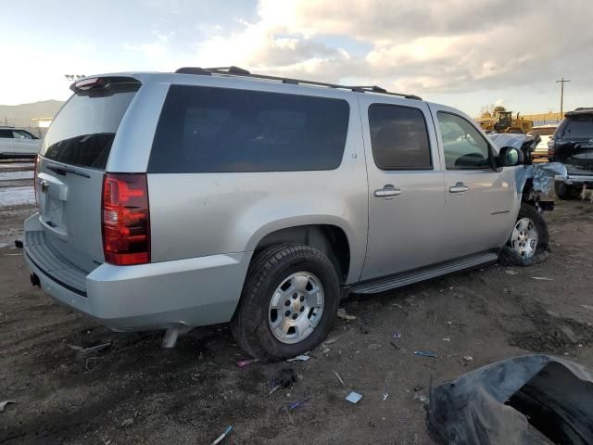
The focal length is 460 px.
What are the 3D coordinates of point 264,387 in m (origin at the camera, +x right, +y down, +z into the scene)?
(-0.21, 1.10, 3.09)

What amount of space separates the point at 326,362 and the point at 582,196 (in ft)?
35.5

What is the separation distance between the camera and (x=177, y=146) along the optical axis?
2771 millimetres

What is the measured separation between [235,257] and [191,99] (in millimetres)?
1029

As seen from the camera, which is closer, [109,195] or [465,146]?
[109,195]

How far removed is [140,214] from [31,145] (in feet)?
74.3

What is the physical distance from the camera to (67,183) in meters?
3.01

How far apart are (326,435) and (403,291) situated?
241 cm

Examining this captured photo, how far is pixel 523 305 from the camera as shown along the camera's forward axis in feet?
14.8

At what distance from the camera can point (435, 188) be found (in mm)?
4207

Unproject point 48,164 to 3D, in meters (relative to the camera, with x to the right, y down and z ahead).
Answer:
(-1.80, -0.42, 3.36)

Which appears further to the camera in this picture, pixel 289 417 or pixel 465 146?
pixel 465 146

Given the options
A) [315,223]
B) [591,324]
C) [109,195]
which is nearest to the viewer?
[109,195]

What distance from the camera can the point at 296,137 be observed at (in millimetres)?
3385

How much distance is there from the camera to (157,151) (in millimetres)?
2691

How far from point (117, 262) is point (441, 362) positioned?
7.88 feet

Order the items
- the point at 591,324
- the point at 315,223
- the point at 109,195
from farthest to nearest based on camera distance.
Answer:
the point at 591,324
the point at 315,223
the point at 109,195

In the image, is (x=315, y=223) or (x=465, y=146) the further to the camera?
(x=465, y=146)

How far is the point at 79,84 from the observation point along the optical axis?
344cm

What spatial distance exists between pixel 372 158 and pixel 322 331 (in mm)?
1438

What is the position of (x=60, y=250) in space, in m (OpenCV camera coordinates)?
(-1.65, 0.20, 3.23)

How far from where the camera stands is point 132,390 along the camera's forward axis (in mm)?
3035

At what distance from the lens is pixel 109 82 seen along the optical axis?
10.1 ft
